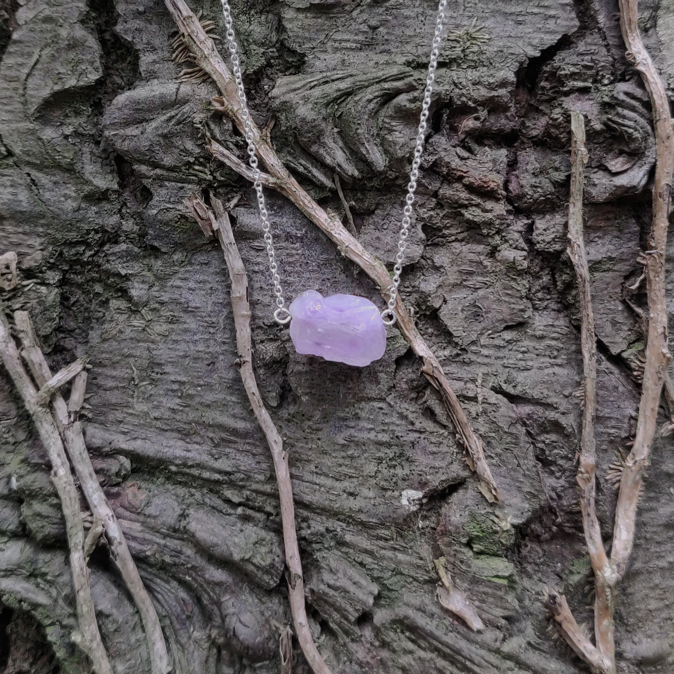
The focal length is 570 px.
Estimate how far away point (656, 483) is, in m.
0.091
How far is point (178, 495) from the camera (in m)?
0.103
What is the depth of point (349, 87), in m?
0.101
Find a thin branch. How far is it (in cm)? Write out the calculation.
Position in the image: (591, 399)
Opposite edges: (575, 112), (603, 658)
Size in the image = √((603 − 575)² + (658 − 112)²) = 547 px
Physical size ≈ 8.8 cm
Depth = focal length × physical size / size in the image = 570 × 8.8 / 547 = 9.2 cm
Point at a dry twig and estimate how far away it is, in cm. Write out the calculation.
Position in the image: (455, 598)
Opposite edges: (433, 560), (477, 631)
Size in the image = √((477 − 433)² + (631 − 560)²) = 84 px
Physical size ≈ 1.3 cm
Depth = focal length × physical size / size in the image = 570 × 1.3 / 84 = 8.8 cm
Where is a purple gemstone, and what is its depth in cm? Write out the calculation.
Position in the image: (337, 328)
Opposite edges: (290, 314), (385, 342)
Size in the image = √((385 − 290)² + (342 − 314)²) = 99 px
Physical size ≈ 1.7 cm
Depth = focal length × physical size / size in the image = 570 × 1.7 / 99 = 9.8 cm
